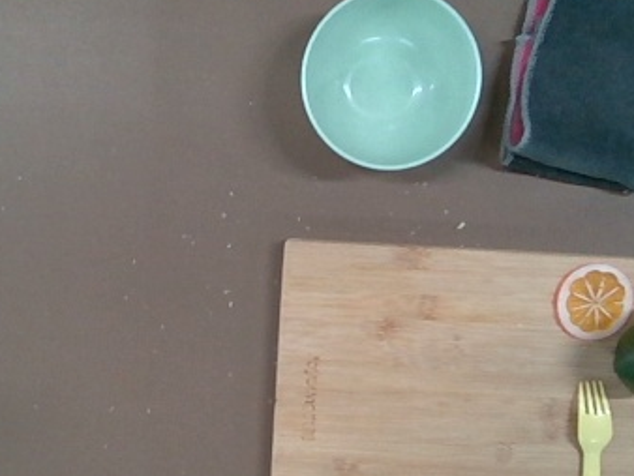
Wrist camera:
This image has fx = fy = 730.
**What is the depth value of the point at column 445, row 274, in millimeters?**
547 mm.

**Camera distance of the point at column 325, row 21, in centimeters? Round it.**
48 cm.

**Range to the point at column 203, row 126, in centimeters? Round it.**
54 cm.

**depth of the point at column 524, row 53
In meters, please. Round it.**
0.53 m.

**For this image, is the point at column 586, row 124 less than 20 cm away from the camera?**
No.

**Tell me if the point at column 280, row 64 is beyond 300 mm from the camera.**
Yes.

